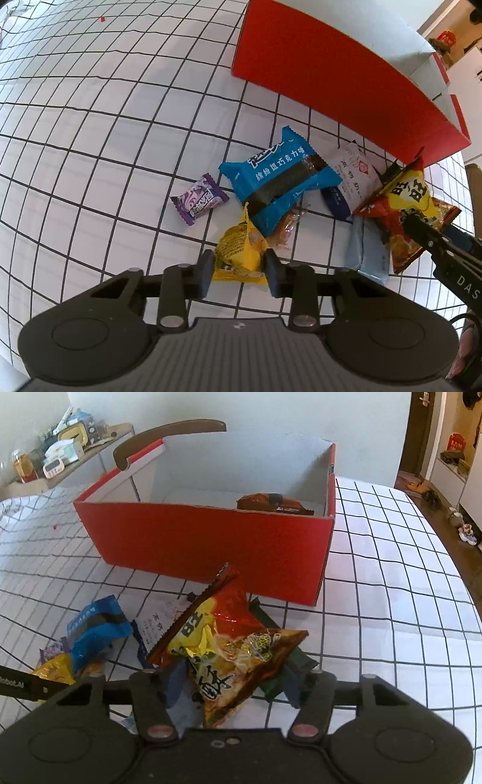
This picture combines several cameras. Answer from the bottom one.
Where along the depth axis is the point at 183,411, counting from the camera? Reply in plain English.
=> The point at 183,411 has a depth from the camera of 89.0cm.
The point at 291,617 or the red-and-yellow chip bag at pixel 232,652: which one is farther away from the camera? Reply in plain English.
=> Comparing the point at 291,617 with the red-and-yellow chip bag at pixel 232,652, the object at greater depth is the point at 291,617.
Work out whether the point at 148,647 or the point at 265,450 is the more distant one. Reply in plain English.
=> Given the point at 148,647 and the point at 265,450, the farther one from the lens is the point at 265,450.
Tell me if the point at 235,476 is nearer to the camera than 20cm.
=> No
